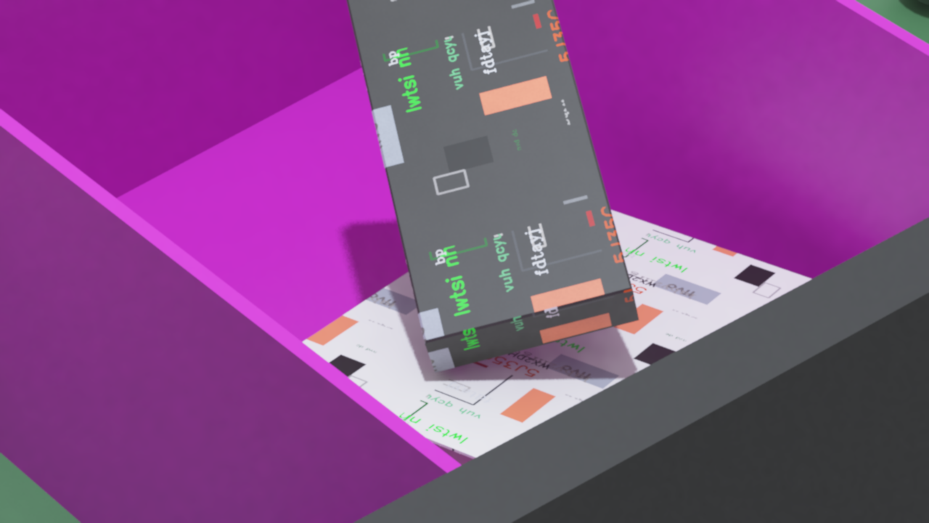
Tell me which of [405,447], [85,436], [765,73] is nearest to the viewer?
[405,447]

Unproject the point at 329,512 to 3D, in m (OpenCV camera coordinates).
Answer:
(-0.045, 0.084, 0.927)

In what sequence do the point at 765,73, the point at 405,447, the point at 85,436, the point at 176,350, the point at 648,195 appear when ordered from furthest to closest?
1. the point at 648,195
2. the point at 765,73
3. the point at 85,436
4. the point at 176,350
5. the point at 405,447

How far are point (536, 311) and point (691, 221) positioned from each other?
21.0cm

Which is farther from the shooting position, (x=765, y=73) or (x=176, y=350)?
(x=765, y=73)

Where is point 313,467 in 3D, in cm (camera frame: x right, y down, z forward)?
(-5.0, 6.8, 92.2)

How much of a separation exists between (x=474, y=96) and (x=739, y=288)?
0.141m

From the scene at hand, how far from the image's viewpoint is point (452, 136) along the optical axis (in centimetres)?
103.9

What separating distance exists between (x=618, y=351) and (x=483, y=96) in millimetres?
109

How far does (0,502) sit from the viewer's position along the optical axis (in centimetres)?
107.1

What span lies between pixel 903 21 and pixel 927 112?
303 millimetres

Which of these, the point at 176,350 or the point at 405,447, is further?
the point at 176,350

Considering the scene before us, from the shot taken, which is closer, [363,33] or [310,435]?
[310,435]

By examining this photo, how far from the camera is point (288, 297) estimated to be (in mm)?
1167

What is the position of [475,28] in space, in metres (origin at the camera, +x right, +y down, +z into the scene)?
(0.004, -0.089, 1.061)

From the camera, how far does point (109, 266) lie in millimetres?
962

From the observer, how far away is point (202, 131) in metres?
1.226

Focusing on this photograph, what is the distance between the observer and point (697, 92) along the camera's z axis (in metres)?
1.153

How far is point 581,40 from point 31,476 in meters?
0.304

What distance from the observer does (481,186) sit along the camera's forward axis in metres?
1.027

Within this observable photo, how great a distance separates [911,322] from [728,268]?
436mm

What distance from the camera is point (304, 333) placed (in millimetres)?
1152

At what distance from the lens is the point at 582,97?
120.8cm
